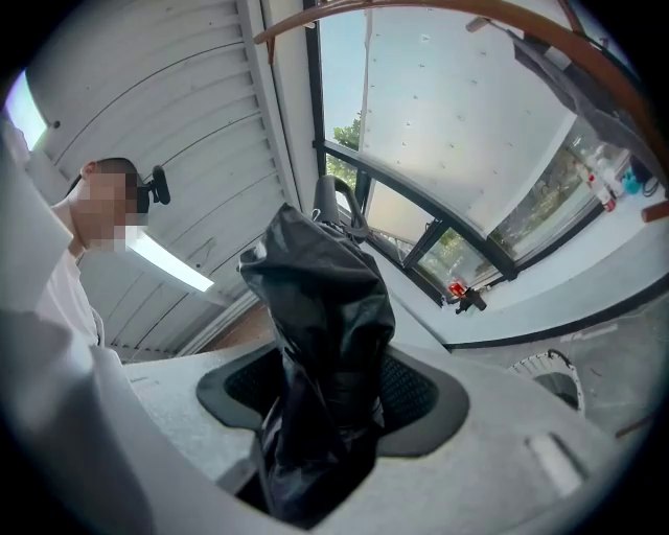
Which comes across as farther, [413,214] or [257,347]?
[413,214]

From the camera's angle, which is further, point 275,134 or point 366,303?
point 275,134

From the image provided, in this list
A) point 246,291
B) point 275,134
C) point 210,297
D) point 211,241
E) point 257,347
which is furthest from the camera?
point 246,291

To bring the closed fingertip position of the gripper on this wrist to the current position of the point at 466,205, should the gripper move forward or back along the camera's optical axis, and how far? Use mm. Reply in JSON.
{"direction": "forward", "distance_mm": 758}

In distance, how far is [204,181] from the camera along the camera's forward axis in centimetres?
120.7

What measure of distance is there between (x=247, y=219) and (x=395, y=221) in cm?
186.8

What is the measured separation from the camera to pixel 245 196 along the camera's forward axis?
1.68 metres

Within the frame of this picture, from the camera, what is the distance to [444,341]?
1.42 meters

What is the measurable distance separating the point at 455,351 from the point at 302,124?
2.85 m

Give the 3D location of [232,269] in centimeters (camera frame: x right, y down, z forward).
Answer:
(-159.2, 7.1, 228.8)

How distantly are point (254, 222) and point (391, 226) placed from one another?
1.81m

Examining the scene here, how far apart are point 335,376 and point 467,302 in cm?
145.6

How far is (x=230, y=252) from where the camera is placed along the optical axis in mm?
2067

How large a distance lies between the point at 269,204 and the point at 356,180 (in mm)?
1248

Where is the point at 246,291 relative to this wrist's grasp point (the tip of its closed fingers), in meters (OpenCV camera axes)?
(-1.642, 0.455, 2.691)

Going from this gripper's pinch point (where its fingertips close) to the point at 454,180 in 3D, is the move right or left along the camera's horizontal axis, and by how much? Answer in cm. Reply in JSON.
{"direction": "right", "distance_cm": 83.6}

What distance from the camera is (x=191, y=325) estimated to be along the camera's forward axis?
2276 millimetres

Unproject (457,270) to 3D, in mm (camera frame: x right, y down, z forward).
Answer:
(1258, 55, 1336)

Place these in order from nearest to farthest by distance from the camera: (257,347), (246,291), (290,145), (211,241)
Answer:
1. (257,347)
2. (290,145)
3. (211,241)
4. (246,291)

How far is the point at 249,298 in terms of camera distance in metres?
2.62

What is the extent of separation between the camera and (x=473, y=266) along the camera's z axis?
1.16m

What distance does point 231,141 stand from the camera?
1135mm

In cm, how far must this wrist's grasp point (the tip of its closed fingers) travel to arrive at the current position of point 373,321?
4.1

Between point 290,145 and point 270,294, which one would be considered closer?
point 270,294

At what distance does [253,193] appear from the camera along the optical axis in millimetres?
1739

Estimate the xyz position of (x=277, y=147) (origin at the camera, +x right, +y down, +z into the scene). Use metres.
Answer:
(-0.565, -1.219, 1.373)

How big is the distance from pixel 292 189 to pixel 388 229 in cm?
132.6
